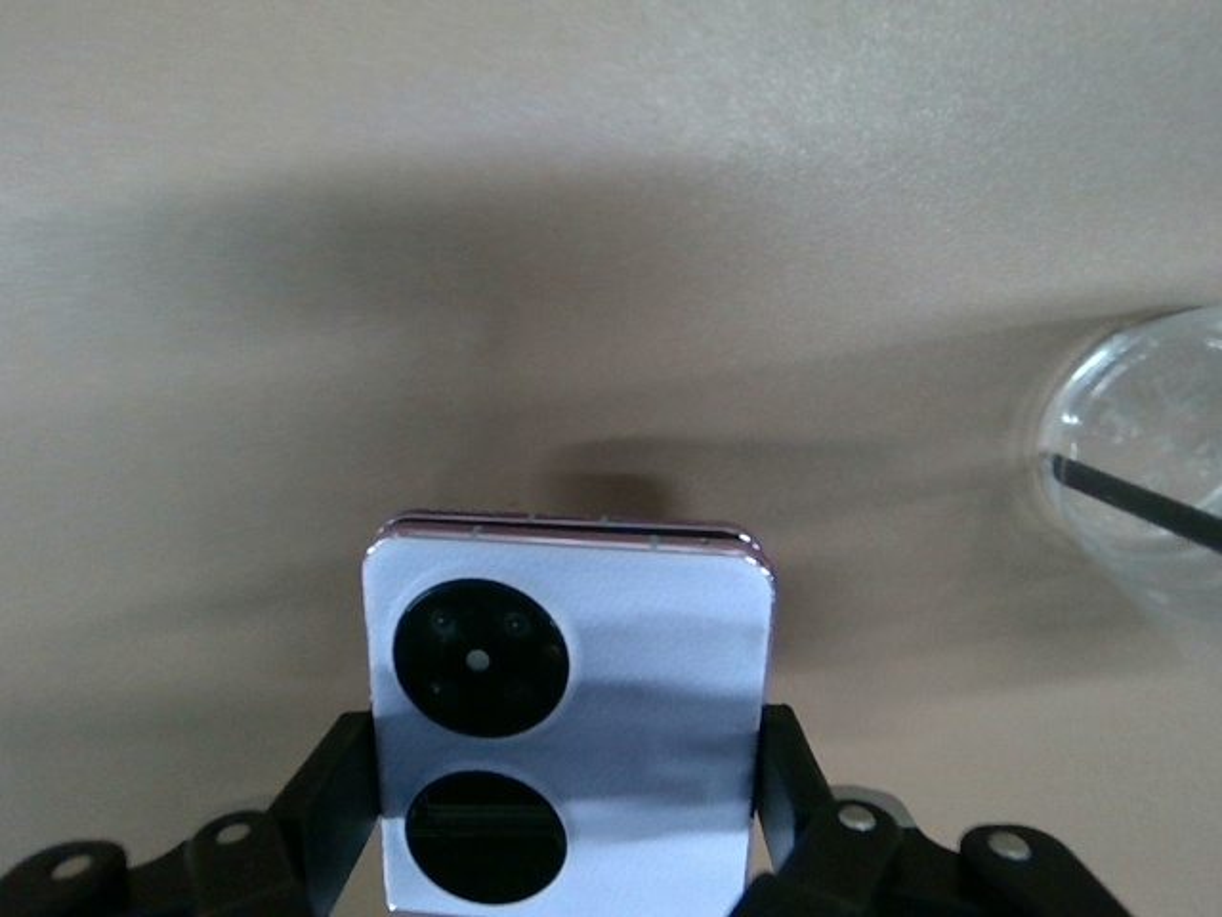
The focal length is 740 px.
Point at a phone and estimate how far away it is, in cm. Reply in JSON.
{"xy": [569, 667], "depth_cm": 13.9}
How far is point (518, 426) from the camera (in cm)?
17.8
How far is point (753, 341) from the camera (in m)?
0.170
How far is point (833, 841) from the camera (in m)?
0.104
